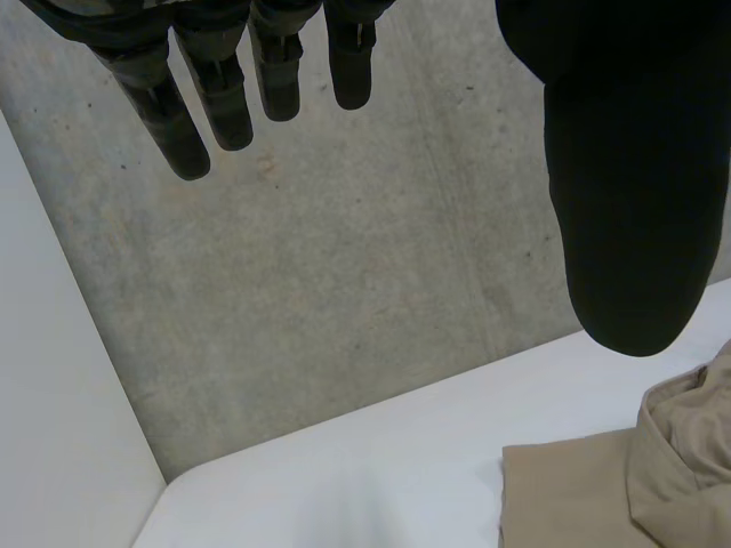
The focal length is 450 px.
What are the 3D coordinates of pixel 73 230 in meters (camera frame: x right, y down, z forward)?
(-0.429, -0.070, 0.652)

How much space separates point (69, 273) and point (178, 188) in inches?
7.92

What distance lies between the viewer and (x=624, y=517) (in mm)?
345

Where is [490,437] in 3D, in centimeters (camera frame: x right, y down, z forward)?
(16.1, 20.8, 57.9)

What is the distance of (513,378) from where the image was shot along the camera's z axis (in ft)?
2.24

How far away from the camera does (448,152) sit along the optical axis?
685 millimetres

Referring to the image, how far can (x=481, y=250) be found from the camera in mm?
713

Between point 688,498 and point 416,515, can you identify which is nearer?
point 688,498

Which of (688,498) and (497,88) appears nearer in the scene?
(688,498)

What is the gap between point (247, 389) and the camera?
71.1 centimetres

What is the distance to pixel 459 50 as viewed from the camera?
2.177 ft

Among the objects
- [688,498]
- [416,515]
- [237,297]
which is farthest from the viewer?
[237,297]

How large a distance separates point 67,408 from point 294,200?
0.40m

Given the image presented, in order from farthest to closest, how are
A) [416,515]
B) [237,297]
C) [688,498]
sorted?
[237,297] → [416,515] → [688,498]

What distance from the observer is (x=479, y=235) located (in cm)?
70.9

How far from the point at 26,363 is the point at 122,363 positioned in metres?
0.18

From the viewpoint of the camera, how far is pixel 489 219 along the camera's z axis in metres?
0.71

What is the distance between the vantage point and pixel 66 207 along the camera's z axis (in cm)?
64.6

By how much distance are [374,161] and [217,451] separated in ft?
1.71

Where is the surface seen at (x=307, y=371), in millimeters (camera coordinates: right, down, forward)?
(-94, 150, 716)

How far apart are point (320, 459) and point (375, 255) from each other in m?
0.31

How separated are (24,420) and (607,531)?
1.889 ft

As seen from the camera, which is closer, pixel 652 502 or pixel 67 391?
pixel 652 502
